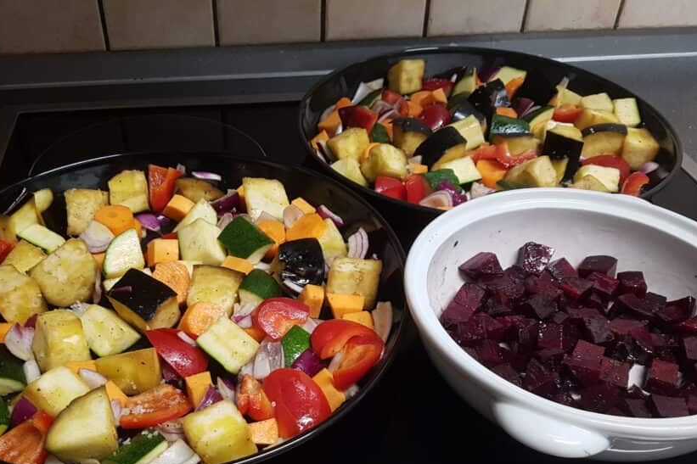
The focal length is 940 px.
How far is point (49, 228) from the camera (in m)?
0.611
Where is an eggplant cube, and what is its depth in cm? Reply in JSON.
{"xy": [145, 301], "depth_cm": 52.9}
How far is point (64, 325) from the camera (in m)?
0.525
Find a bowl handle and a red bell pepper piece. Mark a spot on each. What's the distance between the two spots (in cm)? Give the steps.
Bowl handle: pixel (548, 433), depth: about 42.7 cm
Red bell pepper piece: pixel (154, 407), depth: about 50.0 cm
Gap across the image: about 19.1 cm
Depth gap = 50.0 - 42.7 = 7.3 cm
Distance = sqrt(gap across the image^2 + depth gap^2) = sqrt(19.1^2 + 7.3^2) = 20.4 cm
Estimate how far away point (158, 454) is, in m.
0.473
